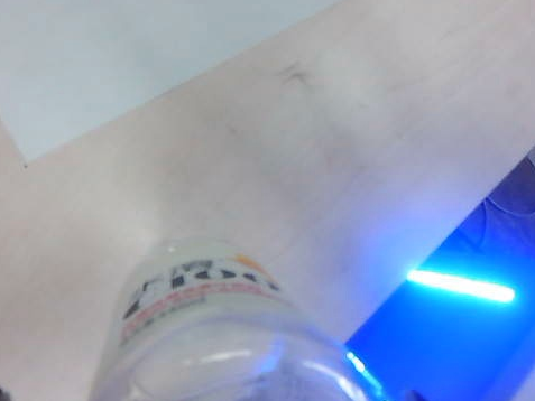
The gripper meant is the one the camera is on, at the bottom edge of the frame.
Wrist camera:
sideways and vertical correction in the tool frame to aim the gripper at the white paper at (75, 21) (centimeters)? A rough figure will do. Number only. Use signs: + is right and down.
(-8, -3)
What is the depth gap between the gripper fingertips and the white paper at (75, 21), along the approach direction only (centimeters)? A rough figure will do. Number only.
21
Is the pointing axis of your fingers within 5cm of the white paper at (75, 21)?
Nope
